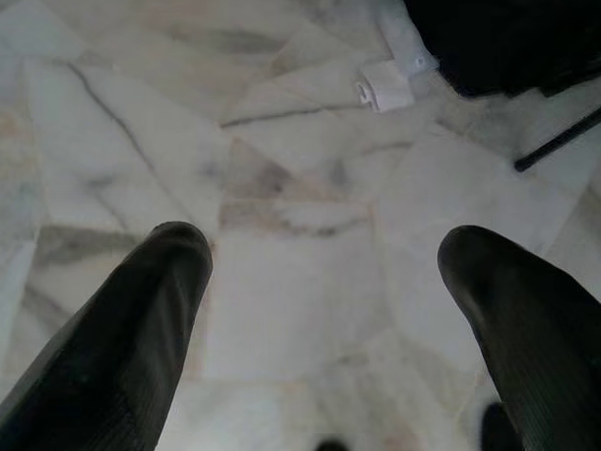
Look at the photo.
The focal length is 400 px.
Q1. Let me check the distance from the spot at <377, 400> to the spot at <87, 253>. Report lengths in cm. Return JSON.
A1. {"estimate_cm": 53.2}

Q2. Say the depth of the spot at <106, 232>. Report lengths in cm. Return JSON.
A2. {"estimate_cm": 68.4}

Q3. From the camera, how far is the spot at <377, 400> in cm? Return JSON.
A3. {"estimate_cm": 62.5}

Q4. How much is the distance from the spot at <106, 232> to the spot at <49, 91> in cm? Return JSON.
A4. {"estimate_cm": 33.2}

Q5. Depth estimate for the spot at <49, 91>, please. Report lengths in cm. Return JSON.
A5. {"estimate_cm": 78.3}

